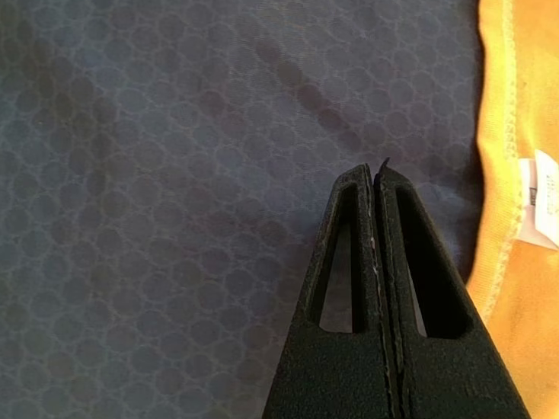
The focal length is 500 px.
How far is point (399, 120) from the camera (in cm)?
14.5
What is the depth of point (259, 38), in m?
0.139
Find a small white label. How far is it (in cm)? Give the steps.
Pixel: (538, 233)
Endpoints: (538, 150), (538, 244)
Size in the image = 244 - 150 = 94 px
Physical size ≈ 2.8 cm
Distance from the camera = focal length × physical size / size in the image = 500 × 2.8 / 94 = 14.9 cm
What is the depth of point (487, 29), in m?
0.152
